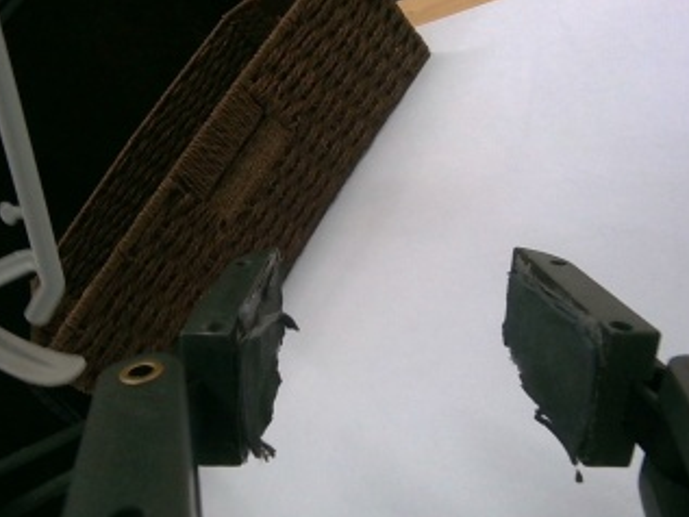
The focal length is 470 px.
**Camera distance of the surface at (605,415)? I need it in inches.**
2.9 in

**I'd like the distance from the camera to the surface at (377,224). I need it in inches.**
13.3 in

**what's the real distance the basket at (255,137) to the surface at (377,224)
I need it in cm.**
10.8 cm

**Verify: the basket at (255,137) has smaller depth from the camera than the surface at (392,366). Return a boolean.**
false

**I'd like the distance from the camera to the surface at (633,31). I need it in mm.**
267 mm

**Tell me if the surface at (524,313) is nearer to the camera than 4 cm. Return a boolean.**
false

